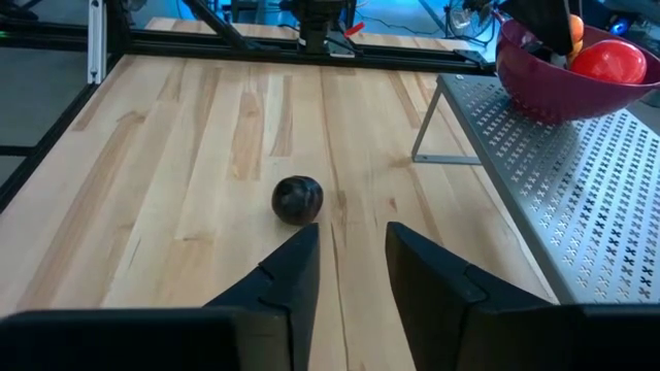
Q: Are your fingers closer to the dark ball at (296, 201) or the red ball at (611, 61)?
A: The dark ball
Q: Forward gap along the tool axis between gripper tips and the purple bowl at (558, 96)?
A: Roughly 8.6in
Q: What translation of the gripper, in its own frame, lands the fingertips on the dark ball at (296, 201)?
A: Left 1.7in, down 3.4in, forward 9.3in
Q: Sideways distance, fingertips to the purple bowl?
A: Right 7.9in
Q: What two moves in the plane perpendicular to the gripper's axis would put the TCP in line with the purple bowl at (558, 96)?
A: Right 7.9in, up 1.0in
